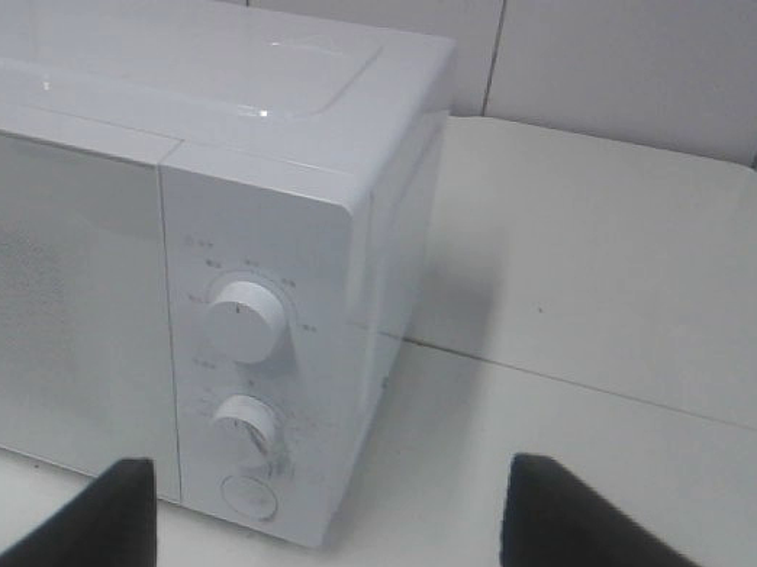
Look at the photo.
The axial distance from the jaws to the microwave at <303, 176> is 0.231 meters.
